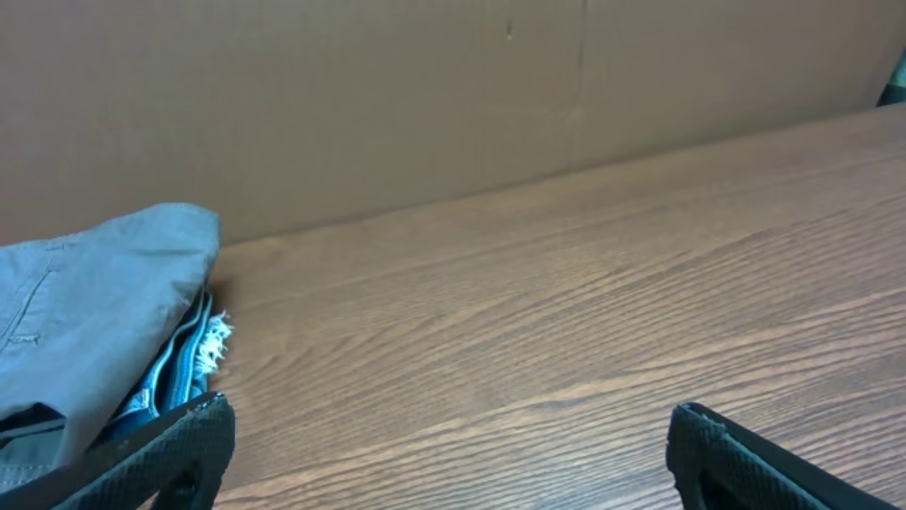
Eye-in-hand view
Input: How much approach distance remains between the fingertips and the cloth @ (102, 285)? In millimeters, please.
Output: Around 244 millimeters to go.
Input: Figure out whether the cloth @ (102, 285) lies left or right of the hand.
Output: Left for the cloth @ (102, 285).
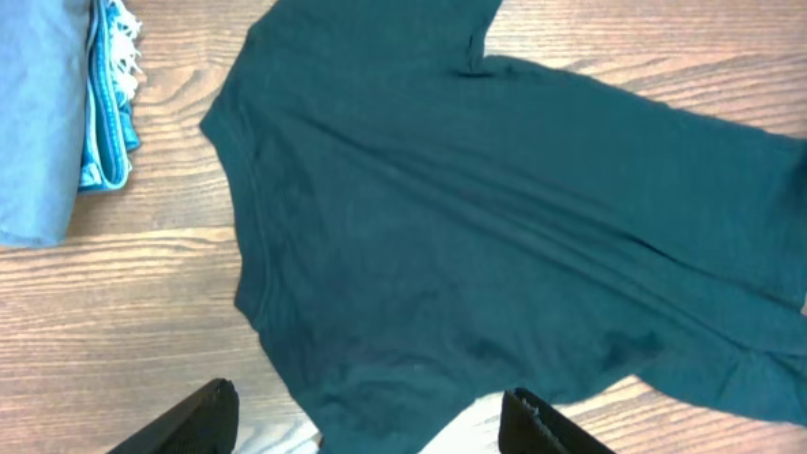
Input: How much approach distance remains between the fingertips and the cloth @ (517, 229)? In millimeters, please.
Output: Around 275 millimeters to go.
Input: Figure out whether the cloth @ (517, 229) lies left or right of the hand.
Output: Right for the cloth @ (517, 229).
